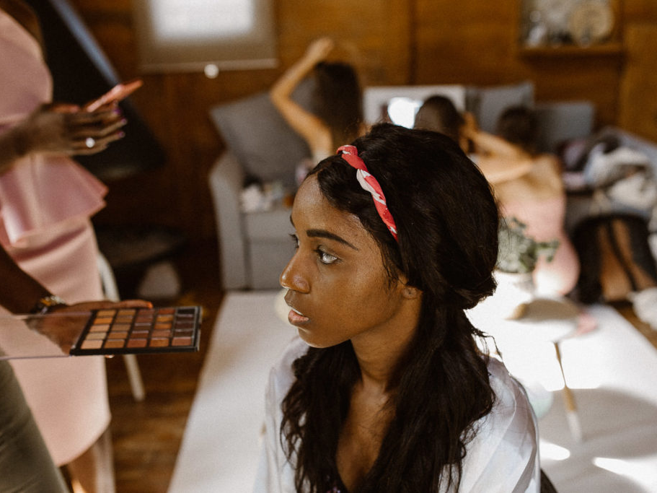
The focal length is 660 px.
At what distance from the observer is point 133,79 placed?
3.96 meters

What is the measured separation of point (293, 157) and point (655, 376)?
2.05 metres

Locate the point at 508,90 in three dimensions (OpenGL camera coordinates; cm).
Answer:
(99, 85, -361)

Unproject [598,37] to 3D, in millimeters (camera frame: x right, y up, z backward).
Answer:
(1582, 1224, -3861)

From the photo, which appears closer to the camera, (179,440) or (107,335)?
(107,335)

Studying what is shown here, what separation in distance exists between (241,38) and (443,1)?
1206mm

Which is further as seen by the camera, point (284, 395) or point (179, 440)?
point (179, 440)

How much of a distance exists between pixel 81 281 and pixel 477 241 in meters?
1.12

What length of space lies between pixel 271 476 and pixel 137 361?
5.86ft

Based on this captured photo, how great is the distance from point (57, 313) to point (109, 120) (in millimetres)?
440

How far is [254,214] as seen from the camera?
10.6ft

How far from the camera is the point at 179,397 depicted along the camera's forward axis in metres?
2.49

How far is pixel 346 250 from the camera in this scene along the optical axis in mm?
823

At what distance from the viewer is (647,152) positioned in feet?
10.4

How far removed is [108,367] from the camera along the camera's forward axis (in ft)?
8.94

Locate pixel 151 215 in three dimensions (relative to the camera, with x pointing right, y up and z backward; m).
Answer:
(-1.12, 0.20, -4.16)

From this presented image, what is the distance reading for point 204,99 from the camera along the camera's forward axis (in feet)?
13.1

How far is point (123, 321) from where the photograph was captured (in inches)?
42.7

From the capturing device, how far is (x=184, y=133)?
4054 millimetres

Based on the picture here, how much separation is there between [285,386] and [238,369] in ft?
5.24

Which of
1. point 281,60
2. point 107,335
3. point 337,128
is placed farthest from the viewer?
point 281,60

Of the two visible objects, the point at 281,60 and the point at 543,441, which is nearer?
the point at 543,441

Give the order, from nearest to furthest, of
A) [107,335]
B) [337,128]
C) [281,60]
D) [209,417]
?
[107,335], [209,417], [337,128], [281,60]
